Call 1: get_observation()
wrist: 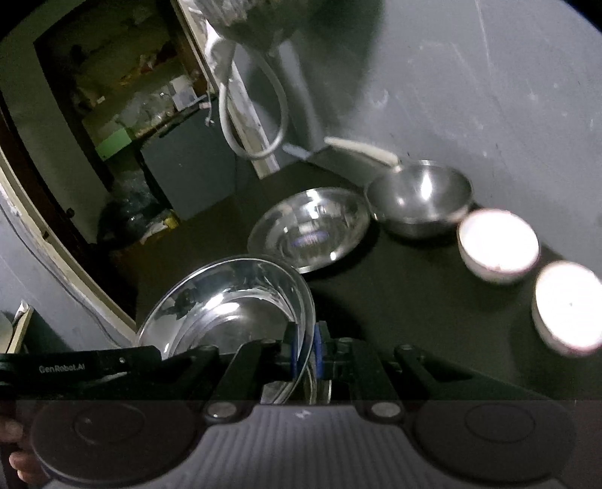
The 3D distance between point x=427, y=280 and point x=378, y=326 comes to 6.9 cm.
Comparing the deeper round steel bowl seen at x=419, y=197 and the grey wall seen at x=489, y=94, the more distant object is the deeper round steel bowl.
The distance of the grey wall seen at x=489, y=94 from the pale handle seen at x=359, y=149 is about 30.2 cm.
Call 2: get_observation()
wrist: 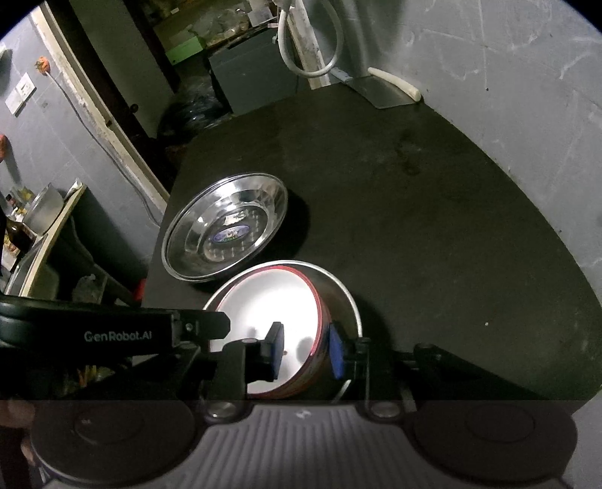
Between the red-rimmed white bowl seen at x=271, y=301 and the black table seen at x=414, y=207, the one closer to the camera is the red-rimmed white bowl.
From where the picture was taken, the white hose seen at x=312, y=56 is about 70.1 cm away.
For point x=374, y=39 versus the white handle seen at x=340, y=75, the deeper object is the white handle seen at x=340, y=75.
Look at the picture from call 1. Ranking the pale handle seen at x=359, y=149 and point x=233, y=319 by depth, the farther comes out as the pale handle seen at x=359, y=149.
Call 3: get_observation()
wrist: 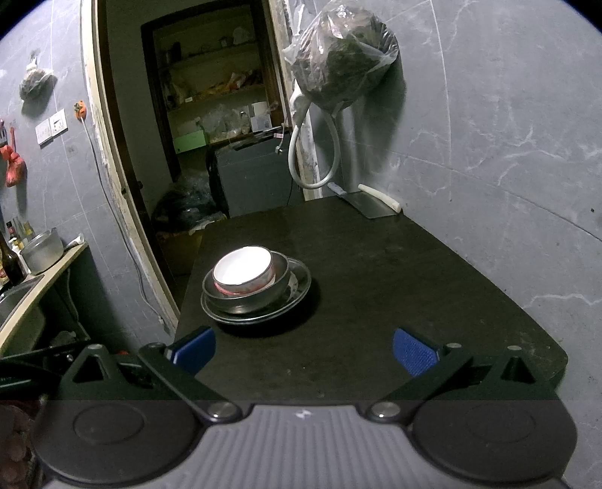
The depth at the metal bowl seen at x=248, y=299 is 34.8 cm.
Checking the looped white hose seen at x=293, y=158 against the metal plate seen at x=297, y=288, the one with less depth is the metal plate.
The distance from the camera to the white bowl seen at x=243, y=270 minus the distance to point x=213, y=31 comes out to -121.2 cm.
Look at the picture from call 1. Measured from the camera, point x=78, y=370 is 12.0 cm away.
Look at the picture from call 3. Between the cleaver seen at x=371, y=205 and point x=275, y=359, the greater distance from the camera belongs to the cleaver seen at x=371, y=205.
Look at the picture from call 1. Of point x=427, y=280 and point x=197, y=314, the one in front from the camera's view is point x=197, y=314.
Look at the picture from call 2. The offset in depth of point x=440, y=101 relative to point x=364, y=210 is 6.1 cm.
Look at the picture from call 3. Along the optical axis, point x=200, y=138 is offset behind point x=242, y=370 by 156.7 cm.
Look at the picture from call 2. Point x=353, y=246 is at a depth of 27.0 cm.
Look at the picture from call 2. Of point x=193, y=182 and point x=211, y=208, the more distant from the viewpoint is point x=193, y=182.
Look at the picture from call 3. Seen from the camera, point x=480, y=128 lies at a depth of 30.8 cm.
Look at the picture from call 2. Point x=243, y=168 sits 42.6 cm from the camera.
